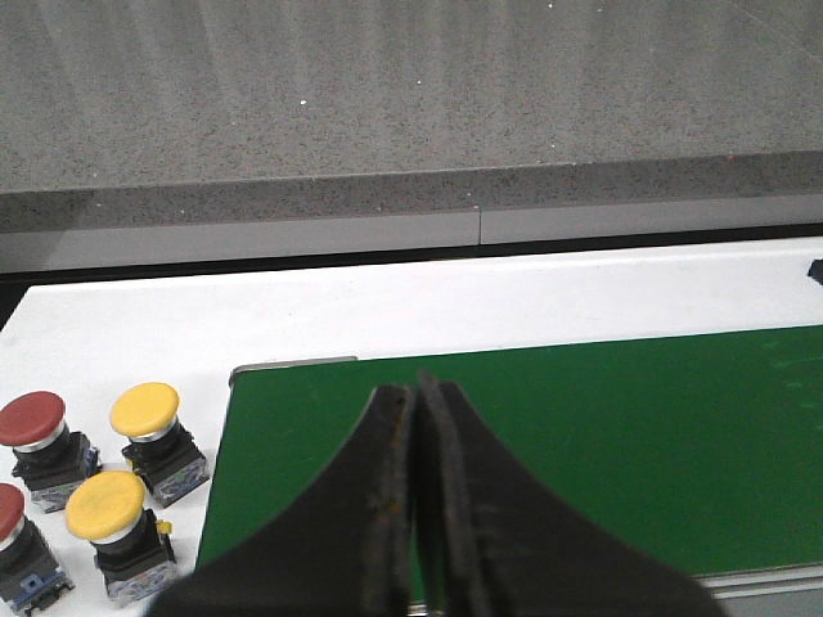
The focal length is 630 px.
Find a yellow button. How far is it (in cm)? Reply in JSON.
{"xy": [144, 410], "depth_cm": 36.5}
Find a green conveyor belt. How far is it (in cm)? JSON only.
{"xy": [684, 440], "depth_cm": 34.4}
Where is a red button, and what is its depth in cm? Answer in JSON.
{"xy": [30, 418], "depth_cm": 36.3}
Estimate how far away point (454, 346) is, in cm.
50.0
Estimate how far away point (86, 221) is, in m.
0.547
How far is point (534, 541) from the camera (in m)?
0.067
